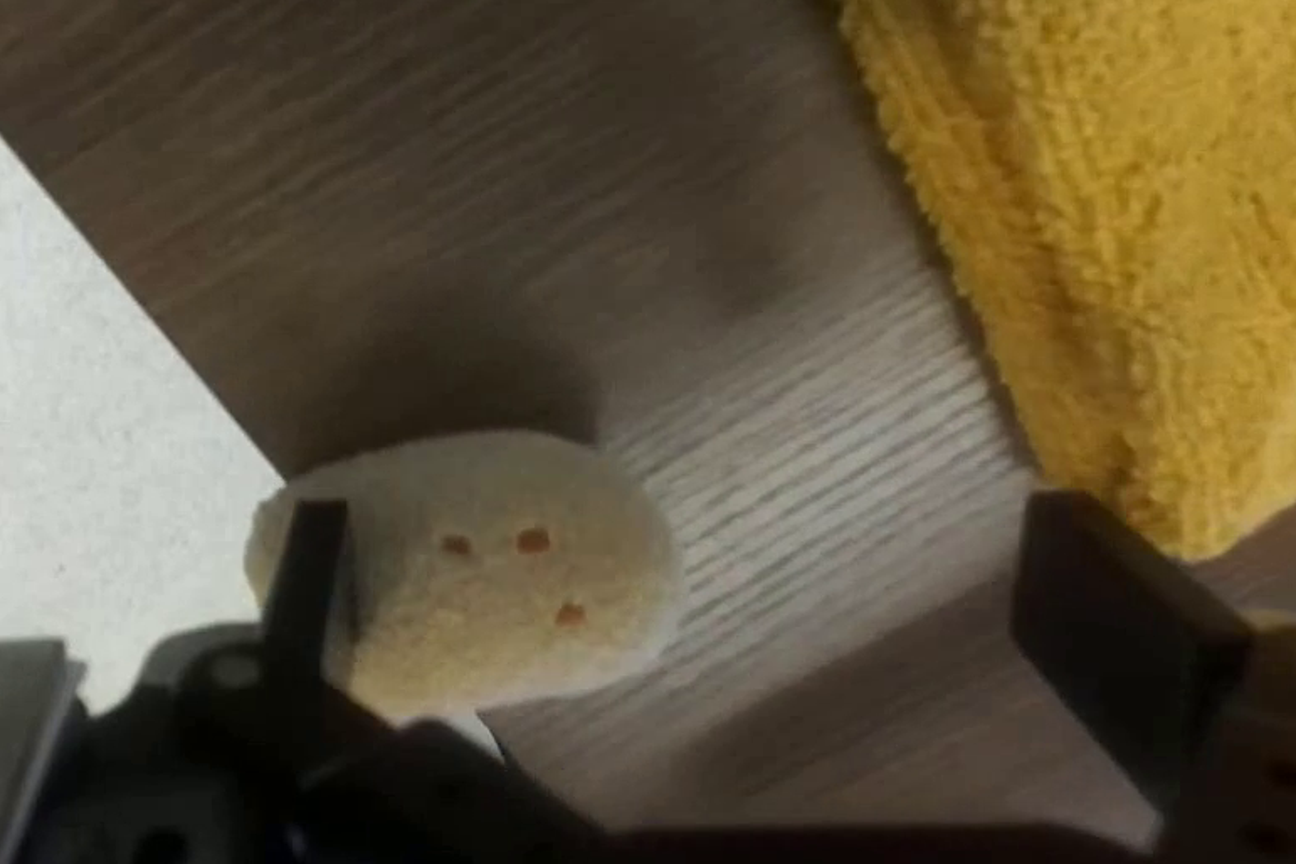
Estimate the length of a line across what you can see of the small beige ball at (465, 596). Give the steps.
Actual span ≈ 3.7 cm
Endpoints: (440, 435), (484, 709)
Span in the image = √((484 − 440)² + (709 − 435)²) = 278 px
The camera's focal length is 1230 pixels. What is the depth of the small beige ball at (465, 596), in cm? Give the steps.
Depth = focal length × actual span ÷ span in the image = 1230 × 3.7 ÷ 278 = 16.4 cm
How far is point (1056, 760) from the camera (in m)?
0.236
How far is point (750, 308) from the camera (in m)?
0.178
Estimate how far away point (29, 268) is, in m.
0.849
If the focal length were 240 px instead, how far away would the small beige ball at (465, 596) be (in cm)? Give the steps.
Depth = focal length × actual span ÷ span in the image = 240 × 3.7 ÷ 278 = 3.2 cm
